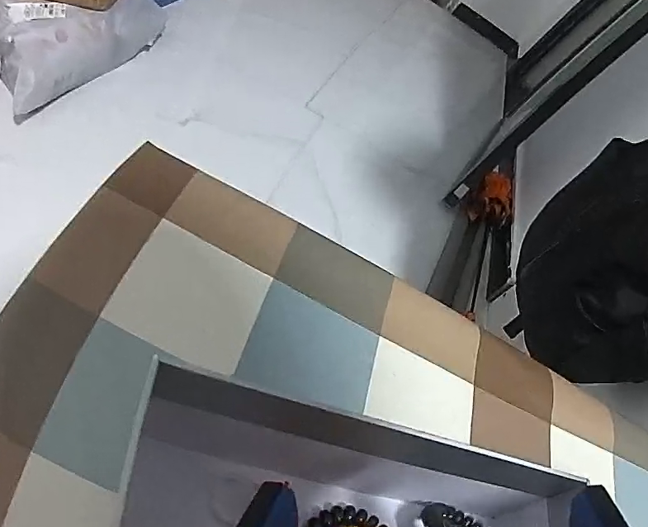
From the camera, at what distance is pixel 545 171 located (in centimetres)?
111.4

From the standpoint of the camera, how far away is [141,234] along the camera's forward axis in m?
0.230

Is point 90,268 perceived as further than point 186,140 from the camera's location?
No

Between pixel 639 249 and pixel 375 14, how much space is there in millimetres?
1504

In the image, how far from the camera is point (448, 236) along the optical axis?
107.6 centimetres

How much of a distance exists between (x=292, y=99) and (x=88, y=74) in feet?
1.510

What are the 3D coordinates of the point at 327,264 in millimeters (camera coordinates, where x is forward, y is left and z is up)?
(273, -2, -1)

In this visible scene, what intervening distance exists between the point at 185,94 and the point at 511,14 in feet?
5.629

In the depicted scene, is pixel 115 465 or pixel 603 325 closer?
pixel 115 465

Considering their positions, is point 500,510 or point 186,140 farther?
point 186,140

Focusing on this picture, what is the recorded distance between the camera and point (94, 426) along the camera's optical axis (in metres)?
0.170

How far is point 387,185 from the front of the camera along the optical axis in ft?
3.567

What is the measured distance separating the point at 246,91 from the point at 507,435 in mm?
967

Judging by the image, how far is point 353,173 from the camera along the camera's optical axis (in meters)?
1.054

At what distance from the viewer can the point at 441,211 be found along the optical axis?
1124 mm

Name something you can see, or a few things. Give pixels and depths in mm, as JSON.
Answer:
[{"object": "grey box", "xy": [348, 451], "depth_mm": 170}]

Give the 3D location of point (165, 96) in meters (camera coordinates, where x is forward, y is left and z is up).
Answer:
(0.939, 0.320, 0.336)

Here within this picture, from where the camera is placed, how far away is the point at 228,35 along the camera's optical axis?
3.797 ft
